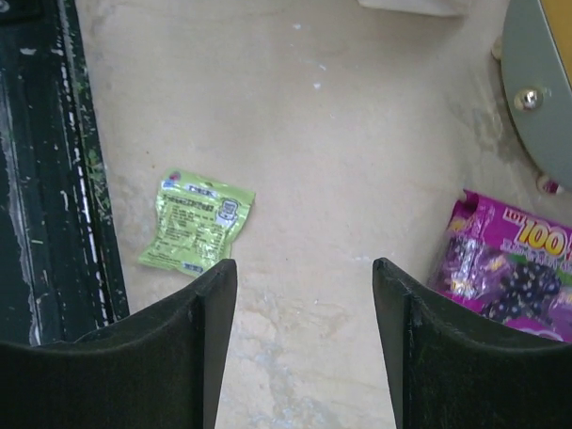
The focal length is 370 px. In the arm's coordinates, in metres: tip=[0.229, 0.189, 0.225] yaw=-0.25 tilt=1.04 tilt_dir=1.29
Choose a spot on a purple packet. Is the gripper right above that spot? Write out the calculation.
Purple packet: at (523, 270)
Where the gripper would land: (297, 273)
Gap right in the image ≈ 0.190 m
Gap up in the image ≈ 0.000 m
Image right, in the arm's axes = (cos(yaw), sin(yaw)) = (cos(-0.25), sin(-0.25)) = (0.969, -0.247)
Image up, in the arm's axes = (-sin(yaw), cos(yaw)) = (0.247, 0.969)
Move = gap right × image right + gap up × image up = 0.190 × (0.969, -0.247) + 0.000 × (0.247, 0.969) = (0.184, -0.047) m
Target = tip + move = (0.229, 0.189) + (0.184, -0.047) = (0.413, 0.142) m
Length of the move = √(0.184² + (-0.047)²) = 0.190 m
Lined up (within 0.02 m)? 0.190 ≥ 0.02, so no
